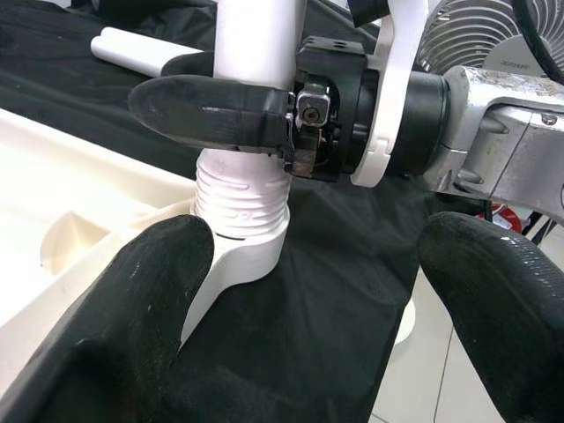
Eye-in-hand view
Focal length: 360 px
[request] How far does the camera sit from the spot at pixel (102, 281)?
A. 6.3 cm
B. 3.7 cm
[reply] A
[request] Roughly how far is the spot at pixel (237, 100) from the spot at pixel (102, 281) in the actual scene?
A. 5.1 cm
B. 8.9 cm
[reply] B
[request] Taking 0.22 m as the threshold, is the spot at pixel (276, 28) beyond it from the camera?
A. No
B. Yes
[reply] A
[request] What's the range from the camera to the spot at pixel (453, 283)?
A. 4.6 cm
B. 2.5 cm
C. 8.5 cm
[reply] C
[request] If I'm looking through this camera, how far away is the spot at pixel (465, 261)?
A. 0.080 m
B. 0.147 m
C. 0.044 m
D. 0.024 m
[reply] A
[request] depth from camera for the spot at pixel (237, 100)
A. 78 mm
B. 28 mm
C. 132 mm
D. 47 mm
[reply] C
